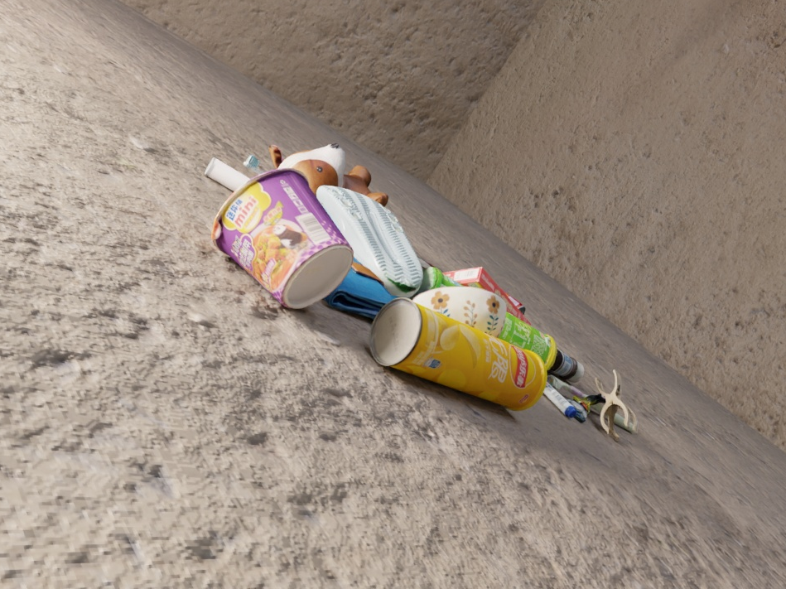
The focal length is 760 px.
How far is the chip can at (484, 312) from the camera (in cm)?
102.7
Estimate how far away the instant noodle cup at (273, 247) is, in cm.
72.4
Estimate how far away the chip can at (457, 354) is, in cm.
79.8
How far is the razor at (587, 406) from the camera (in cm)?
110.8
